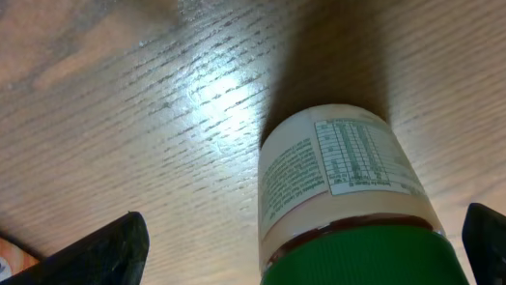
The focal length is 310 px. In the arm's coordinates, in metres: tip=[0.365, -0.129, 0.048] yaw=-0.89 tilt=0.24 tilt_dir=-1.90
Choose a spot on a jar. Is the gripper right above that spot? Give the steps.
Jar: pixel (353, 242)
Where the gripper would land: (297, 235)
Error right in the picture: about 0.014 m
Error up in the picture: about 0.006 m (as if seen from straight overhead; perspective puts the point's pixel below the landing spot)
Picture right, in the arm's axes = (cos(yaw), sin(yaw)) = (cos(-0.89), sin(-0.89)) = (0.629, -0.777)
Picture up, in the arm's axes = (-sin(yaw), cos(yaw)) = (0.777, 0.629)
Move = error right * picture right + error up * picture up = 0.014 * (0.629, -0.777) + 0.006 * (0.777, 0.629) = (0.013, -0.007) m
Goal = tip + move = (0.365, -0.129) + (0.013, -0.007) = (0.378, -0.136) m
Distance to move = sqrt(0.013^2 + (-0.007)^2) = 0.015 m
Lined up (within 0.02 m)? 0.015 < 0.02, so yes
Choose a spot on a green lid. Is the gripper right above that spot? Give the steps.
Green lid: pixel (379, 260)
Where the gripper would land: (297, 235)
Error right in the picture: about 0.020 m
Error up in the picture: about 0.006 m (as if seen from straight overhead; perspective puts the point's pixel below the landing spot)
Picture right, in the arm's axes = (cos(yaw), sin(yaw)) = (cos(-0.89), sin(-0.89)) = (0.629, -0.777)
Picture up, in the arm's axes = (-sin(yaw), cos(yaw)) = (0.777, 0.629)
Move = error right * picture right + error up * picture up = 0.020 * (0.629, -0.777) + 0.006 * (0.777, 0.629) = (0.017, -0.012) m
Goal = tip + move = (0.365, -0.129) + (0.017, -0.012) = (0.382, -0.141) m
Distance to move = sqrt(0.017^2 + (-0.012)^2) = 0.021 m
Lined up (within 0.02 m)? 0.021 >= 0.02, so no
